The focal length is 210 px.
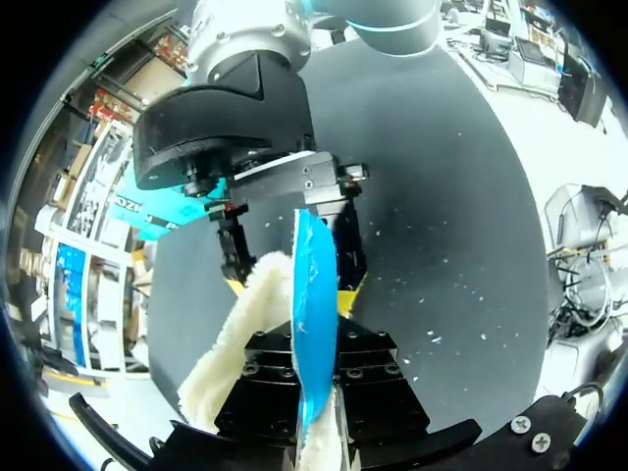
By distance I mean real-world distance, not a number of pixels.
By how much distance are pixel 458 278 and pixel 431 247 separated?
0.102 ft

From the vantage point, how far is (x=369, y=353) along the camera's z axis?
7.7 centimetres

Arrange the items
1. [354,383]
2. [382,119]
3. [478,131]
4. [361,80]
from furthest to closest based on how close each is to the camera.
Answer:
[361,80] > [382,119] > [478,131] > [354,383]

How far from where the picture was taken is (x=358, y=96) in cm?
21.1

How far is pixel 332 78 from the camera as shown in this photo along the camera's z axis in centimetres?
24.8

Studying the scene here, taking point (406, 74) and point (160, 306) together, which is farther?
point (160, 306)

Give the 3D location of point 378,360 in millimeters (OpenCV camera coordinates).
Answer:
(25, 51, 76)

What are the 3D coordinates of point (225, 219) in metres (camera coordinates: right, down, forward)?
(-0.077, -0.018, 0.156)

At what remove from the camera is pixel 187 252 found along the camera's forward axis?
0.272 metres

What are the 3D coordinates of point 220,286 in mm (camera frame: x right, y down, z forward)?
(-116, 52, 219)

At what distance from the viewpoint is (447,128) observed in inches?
6.01

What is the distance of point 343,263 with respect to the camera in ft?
0.376

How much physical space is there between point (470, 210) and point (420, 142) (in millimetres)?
79

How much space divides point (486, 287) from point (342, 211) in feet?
0.386

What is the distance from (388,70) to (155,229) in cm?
49.6

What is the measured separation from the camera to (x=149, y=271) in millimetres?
1273

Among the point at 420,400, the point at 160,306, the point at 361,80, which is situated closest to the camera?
the point at 420,400

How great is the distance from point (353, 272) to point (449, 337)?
0.087 meters

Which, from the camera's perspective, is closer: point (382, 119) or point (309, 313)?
point (309, 313)

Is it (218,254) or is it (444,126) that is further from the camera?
(218,254)

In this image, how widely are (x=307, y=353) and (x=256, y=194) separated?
0.093m

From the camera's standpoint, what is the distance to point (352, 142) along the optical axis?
0.194m

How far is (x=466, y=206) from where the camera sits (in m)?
0.131
